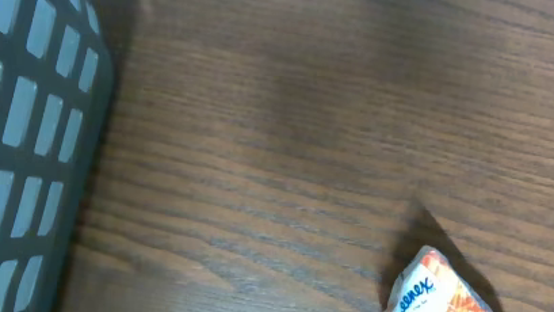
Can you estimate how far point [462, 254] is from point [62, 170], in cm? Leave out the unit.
22.2

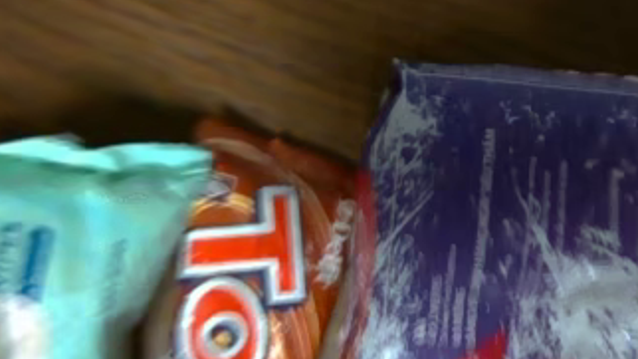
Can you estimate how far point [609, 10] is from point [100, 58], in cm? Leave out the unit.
15.6

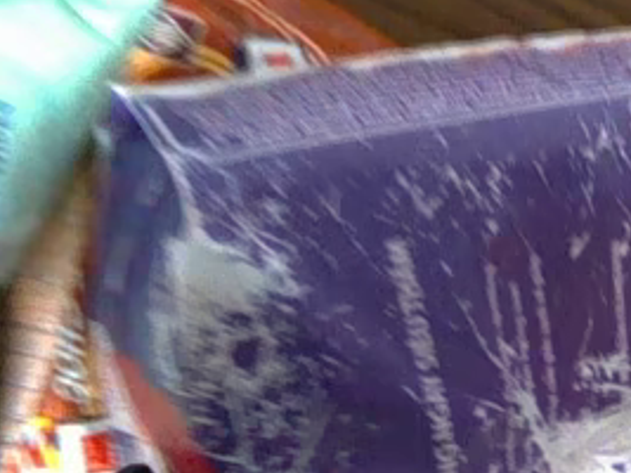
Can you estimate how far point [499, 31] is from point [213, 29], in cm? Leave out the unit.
6.1

